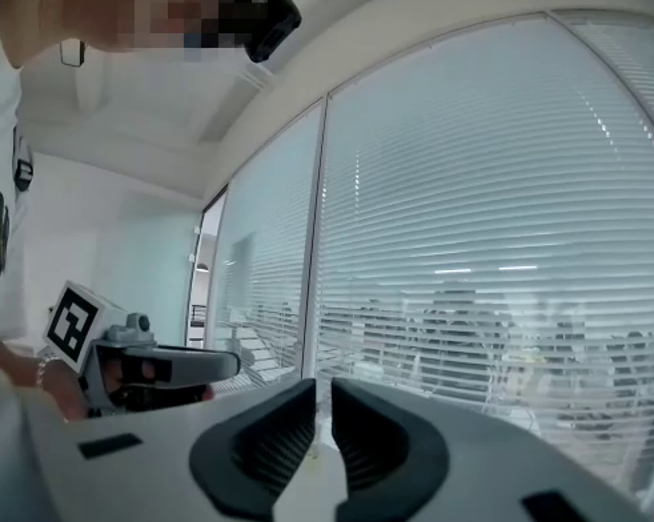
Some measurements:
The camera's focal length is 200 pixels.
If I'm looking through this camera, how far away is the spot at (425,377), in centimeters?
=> 40.0 cm
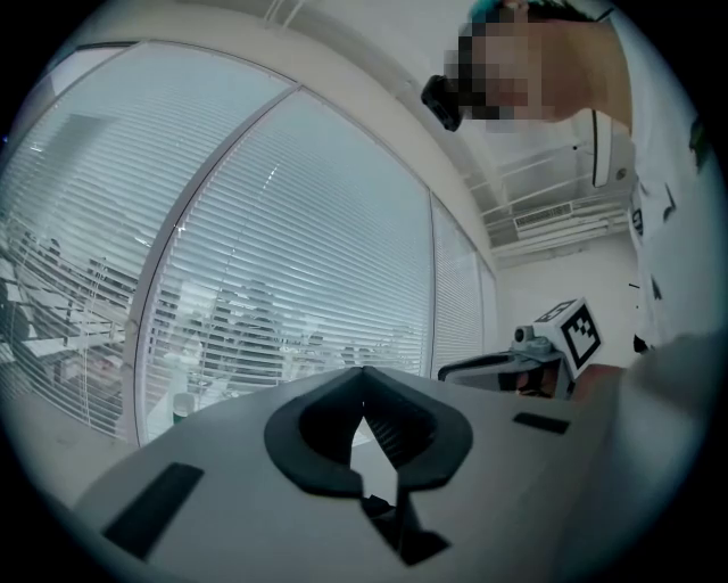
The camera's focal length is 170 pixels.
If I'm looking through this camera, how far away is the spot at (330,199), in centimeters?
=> 59.6 cm
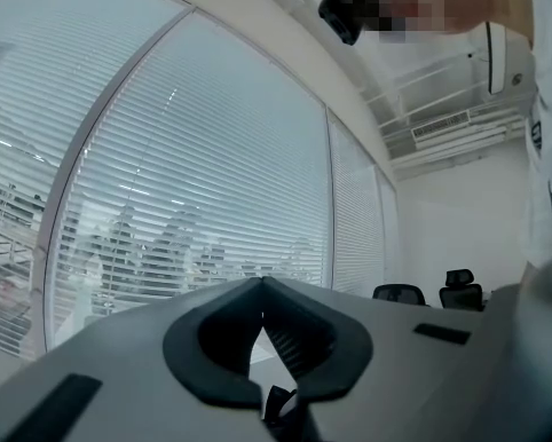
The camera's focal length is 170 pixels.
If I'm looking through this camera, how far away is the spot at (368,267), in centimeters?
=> 133.8 cm
